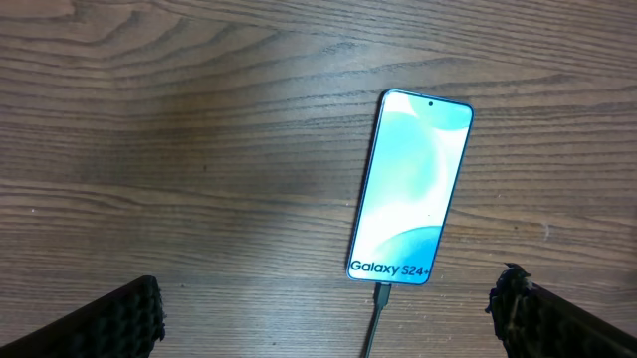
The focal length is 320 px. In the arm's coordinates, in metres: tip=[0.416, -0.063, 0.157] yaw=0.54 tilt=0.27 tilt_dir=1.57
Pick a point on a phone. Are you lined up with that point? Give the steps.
Phone: at (423, 123)
Spot straight below the gripper: (288, 177)
Error right in the image: about 0.103 m
Error up in the image: about 0.042 m
Image right, in the arm's axes = (cos(yaw), sin(yaw)) = (cos(0.54), sin(0.54)) = (0.858, 0.514)
Image up, in the arm's axes = (-sin(yaw), cos(yaw)) = (-0.514, 0.858)
Move = error right * image right + error up * image up = 0.103 * (0.858, 0.514) + 0.042 * (-0.514, 0.858) = (0.067, 0.089) m
Goal = tip + move = (0.416, -0.063) + (0.067, 0.089) = (0.483, 0.026) m
Distance to move = sqrt(0.067^2 + 0.089^2) = 0.111 m
Lined up (within 0.02 m)? 0.111 >= 0.02, so no
